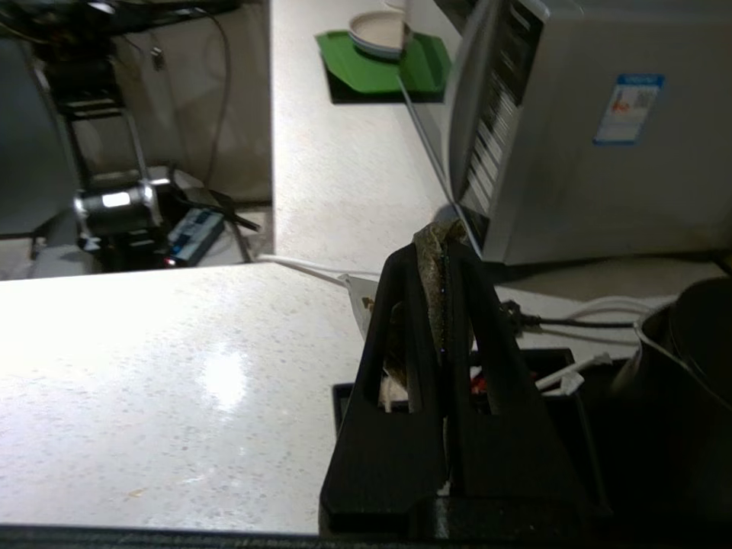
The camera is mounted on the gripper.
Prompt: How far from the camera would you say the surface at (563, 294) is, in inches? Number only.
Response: 21.8

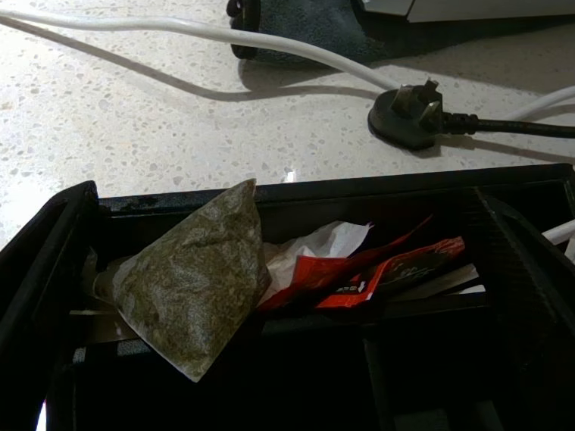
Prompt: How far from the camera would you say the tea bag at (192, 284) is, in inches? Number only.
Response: 4.5

